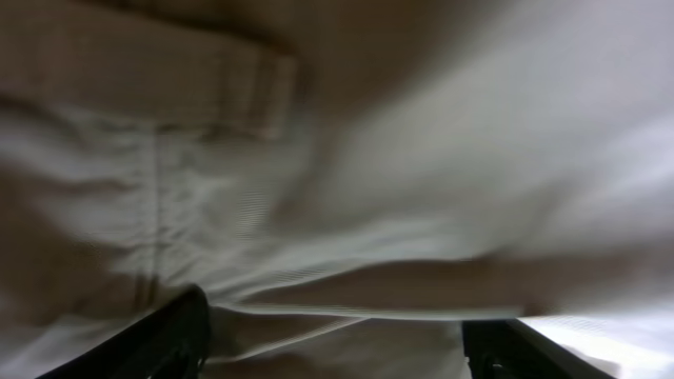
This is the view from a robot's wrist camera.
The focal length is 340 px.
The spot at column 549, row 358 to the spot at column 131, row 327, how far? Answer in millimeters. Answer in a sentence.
The Euclidean distance from the spot at column 549, row 358 to the spot at column 131, row 327 measures 81 millimeters.

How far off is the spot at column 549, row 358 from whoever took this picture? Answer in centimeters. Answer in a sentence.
Seen from the camera, the spot at column 549, row 358 lies at a depth of 6.1 centimeters.

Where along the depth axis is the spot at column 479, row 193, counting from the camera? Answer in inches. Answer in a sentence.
From the lens, the spot at column 479, row 193 is about 3.2 inches away.

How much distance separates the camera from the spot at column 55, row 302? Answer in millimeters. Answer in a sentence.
The distance from the camera to the spot at column 55, row 302 is 90 millimeters.

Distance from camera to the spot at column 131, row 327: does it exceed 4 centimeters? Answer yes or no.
yes

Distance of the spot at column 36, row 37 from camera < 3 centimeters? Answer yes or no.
no

